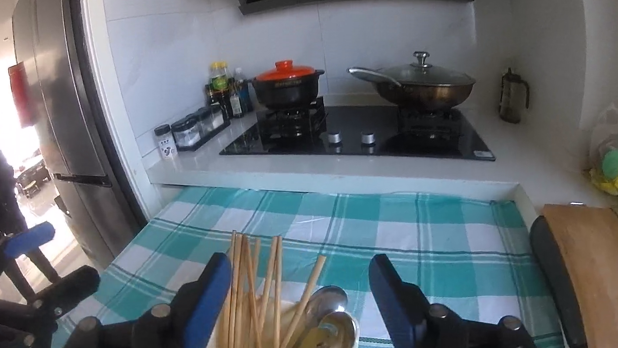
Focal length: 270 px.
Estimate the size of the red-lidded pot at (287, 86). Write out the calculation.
Real size ≈ 20.0 cm
Opposite edges: (254, 88), (318, 80)
Size in the image = √((318 − 254)² + (88 − 80)²) = 64 px
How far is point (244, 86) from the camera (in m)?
1.085
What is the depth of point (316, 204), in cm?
58.3
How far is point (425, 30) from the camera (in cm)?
80.1
